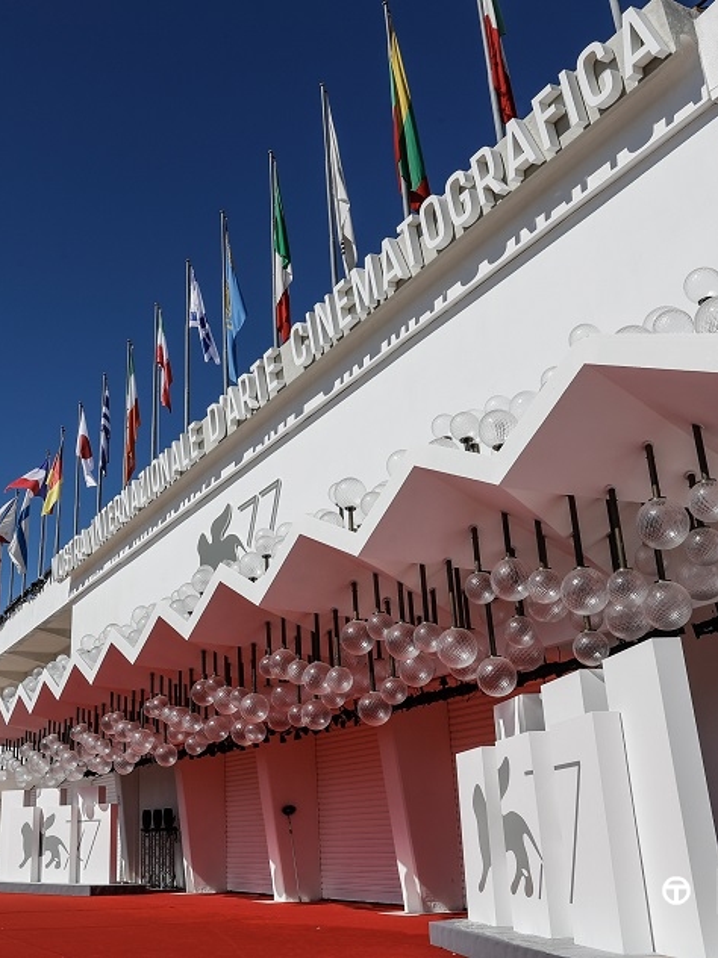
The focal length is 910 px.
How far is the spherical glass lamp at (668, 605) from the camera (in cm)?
525.8
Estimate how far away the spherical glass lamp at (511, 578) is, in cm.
624.2
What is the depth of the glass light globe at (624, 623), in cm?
536.7
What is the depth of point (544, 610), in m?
6.234
